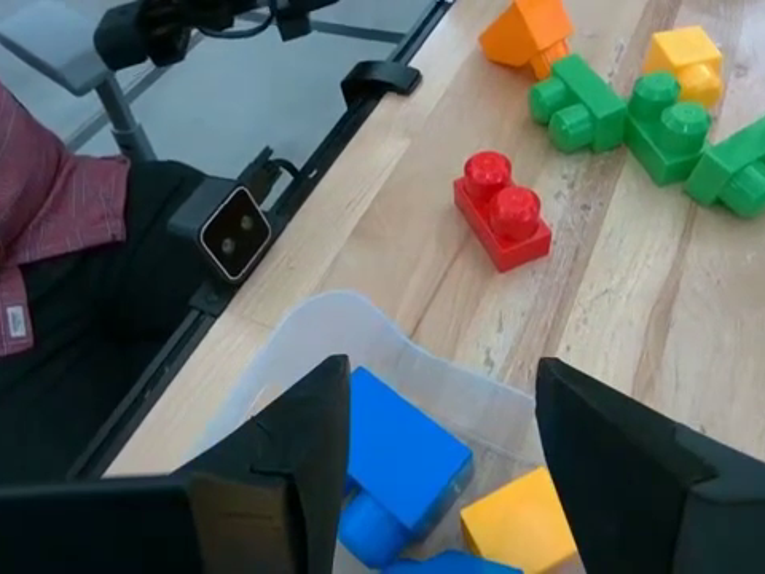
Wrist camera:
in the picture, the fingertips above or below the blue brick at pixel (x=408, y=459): above
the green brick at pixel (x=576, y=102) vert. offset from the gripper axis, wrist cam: 5 cm up
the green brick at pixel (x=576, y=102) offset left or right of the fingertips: 10 cm right
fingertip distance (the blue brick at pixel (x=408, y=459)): 11 cm
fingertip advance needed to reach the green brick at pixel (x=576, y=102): 25 cm
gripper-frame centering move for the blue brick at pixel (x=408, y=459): 1 cm left; 8 cm down
